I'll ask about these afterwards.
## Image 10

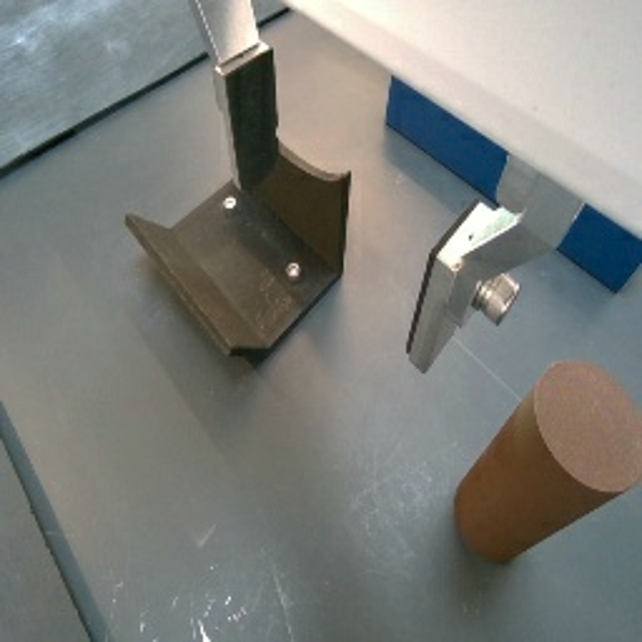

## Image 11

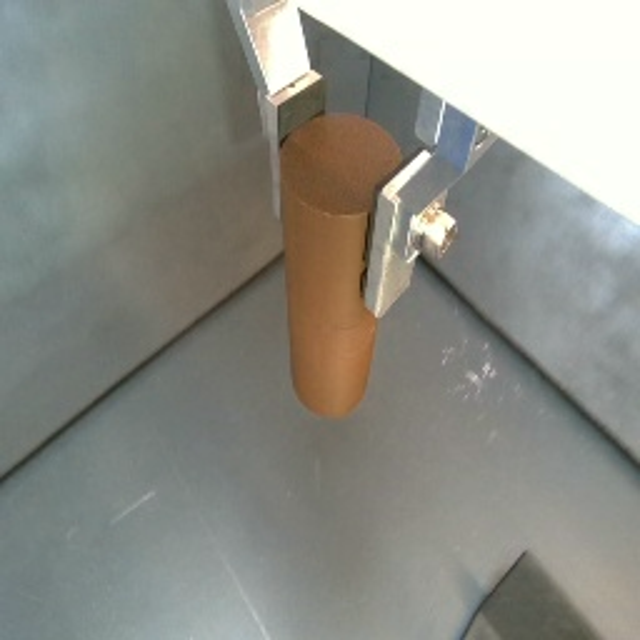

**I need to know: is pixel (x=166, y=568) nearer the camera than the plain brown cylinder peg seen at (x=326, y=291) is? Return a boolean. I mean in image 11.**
false

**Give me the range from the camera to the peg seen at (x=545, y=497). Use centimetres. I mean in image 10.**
14.9 cm

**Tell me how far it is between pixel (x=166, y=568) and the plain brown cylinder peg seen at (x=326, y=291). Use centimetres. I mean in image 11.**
18.8 cm

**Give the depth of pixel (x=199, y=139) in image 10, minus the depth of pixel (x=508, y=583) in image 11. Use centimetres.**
14.9 cm

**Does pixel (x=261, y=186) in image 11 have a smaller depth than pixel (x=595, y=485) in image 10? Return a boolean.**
false

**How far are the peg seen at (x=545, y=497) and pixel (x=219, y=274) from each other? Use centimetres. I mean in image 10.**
22.9 cm

